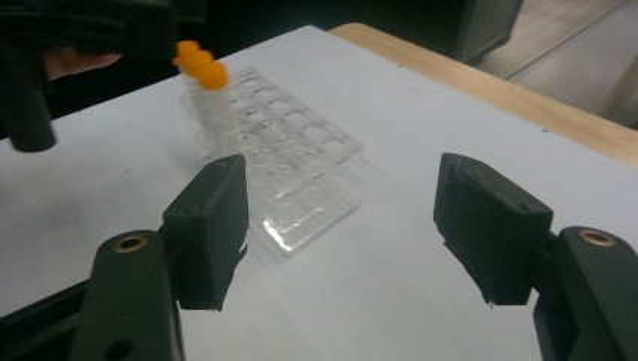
Looking through the camera, point x=283, y=315 is about 22.5cm away.
Measured from the camera, the farther of point x=26, y=334 and point x=133, y=178 is point x=133, y=178.
By my estimate, point x=619, y=167 is 30.7cm from the camera.
The range from the camera to point x=613, y=62 is 177.5cm.
The depth at point x=483, y=166 is 9.2cm.
The depth of point x=583, y=251 is 6.3cm.
As the crow flies, point x=483, y=166 to point x=283, y=315 is 17.9cm.
